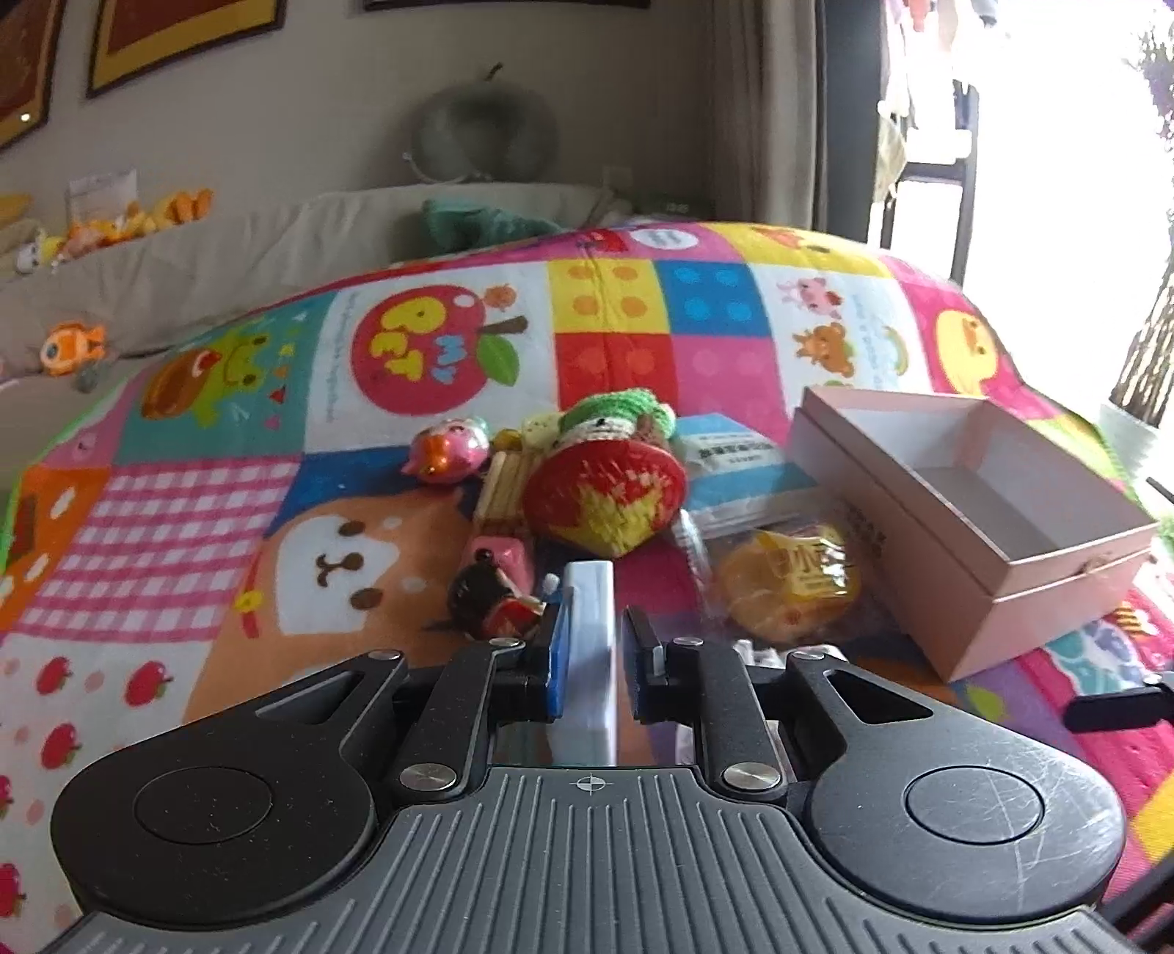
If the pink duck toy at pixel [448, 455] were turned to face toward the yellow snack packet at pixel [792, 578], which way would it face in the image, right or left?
Right

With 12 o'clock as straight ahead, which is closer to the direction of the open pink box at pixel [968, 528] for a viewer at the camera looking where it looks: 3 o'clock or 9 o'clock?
3 o'clock

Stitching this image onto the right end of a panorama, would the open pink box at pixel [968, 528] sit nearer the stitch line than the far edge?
No

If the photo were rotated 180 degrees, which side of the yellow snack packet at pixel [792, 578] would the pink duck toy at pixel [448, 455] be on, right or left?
Right

